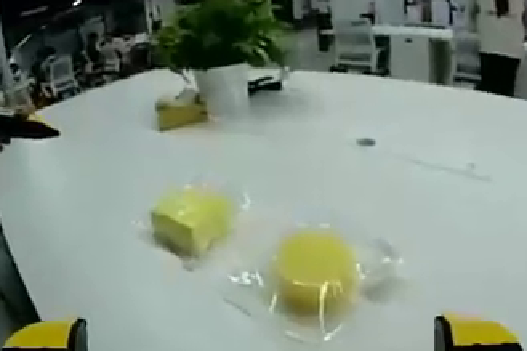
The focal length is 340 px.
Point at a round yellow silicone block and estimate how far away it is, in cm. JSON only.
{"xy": [314, 263], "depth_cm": 30.9}
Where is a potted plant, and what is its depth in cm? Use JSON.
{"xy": [221, 36], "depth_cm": 79.4}
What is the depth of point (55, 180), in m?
0.647
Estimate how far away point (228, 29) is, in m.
0.793
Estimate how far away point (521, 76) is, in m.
2.084
